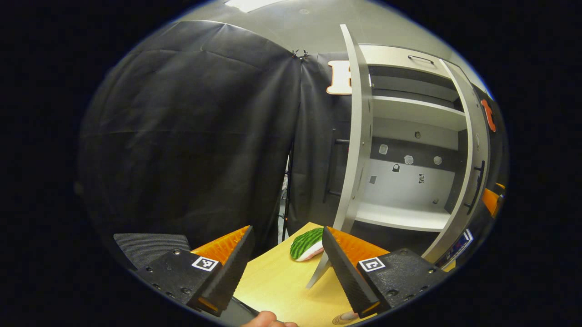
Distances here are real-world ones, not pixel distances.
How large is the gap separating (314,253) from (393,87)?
3.059 ft

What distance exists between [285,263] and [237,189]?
41.8 cm

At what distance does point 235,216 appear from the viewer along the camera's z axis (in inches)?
22.02

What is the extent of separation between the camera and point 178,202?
1.193ft

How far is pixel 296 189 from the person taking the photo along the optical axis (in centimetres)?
86.2

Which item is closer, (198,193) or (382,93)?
(198,193)

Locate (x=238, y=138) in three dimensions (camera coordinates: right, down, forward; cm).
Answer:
(-20.2, -12.0, 53.2)

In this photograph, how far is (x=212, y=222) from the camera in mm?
470

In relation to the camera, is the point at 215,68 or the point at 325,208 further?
the point at 325,208

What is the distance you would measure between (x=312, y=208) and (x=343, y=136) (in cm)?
55.2

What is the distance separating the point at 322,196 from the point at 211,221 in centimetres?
64.3

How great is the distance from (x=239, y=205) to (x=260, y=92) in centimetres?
57.1

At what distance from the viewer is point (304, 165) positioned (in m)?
0.850

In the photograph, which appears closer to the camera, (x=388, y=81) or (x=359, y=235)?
(x=388, y=81)

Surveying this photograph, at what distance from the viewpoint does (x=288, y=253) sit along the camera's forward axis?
22.24 inches

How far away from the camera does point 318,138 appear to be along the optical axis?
0.823m

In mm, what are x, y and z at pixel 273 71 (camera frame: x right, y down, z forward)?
(-90, -566, 617)

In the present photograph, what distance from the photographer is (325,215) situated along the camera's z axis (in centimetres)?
86.8

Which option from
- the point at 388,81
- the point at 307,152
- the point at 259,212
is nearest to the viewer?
the point at 388,81

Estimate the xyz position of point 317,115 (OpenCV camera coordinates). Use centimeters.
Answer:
(15.6, -34.3, 80.7)

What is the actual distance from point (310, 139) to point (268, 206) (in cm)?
49.3

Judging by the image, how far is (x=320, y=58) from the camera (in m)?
0.734

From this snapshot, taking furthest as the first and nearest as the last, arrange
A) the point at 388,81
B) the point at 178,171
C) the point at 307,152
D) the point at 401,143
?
the point at 307,152 > the point at 401,143 > the point at 388,81 > the point at 178,171
